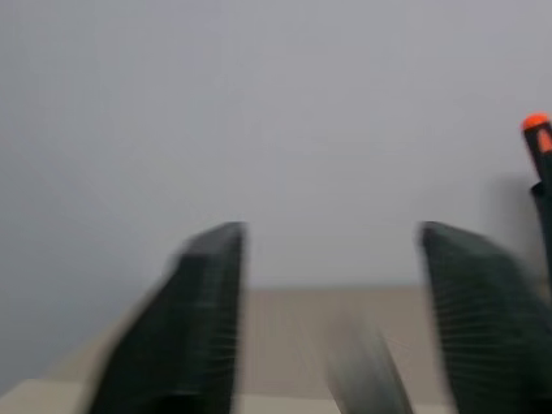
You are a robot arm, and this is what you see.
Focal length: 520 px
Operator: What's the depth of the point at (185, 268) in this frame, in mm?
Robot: 78 millimetres, roughly.
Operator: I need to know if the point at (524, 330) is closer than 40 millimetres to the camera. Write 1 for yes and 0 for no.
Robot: 0
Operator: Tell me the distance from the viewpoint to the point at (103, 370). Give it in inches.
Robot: I'd say 2.7 inches.
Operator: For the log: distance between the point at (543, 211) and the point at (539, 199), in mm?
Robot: Roughly 9 millimetres in a straight line.
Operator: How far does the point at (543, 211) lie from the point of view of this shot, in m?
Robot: The depth is 0.377 metres.
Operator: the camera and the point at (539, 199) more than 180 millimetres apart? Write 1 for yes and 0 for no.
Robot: 1
